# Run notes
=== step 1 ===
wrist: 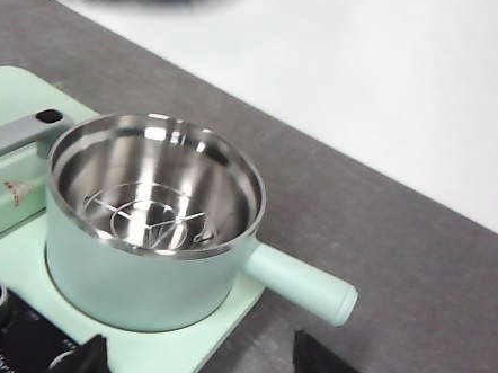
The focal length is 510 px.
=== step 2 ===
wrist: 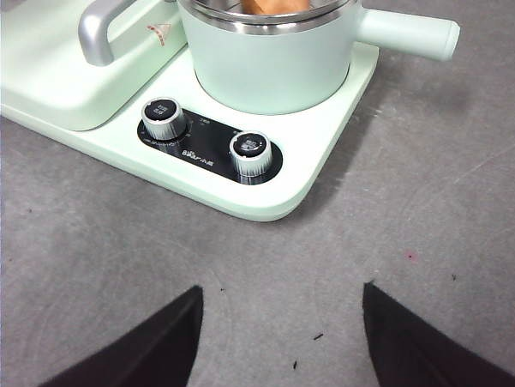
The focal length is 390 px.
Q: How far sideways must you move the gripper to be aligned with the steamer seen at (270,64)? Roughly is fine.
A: left: 0.01 m
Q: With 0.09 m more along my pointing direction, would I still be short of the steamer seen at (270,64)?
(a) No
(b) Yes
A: (b)
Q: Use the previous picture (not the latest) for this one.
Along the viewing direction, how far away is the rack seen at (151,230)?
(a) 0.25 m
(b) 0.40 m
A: (b)
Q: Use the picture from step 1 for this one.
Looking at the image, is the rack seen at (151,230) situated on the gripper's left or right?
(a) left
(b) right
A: (a)
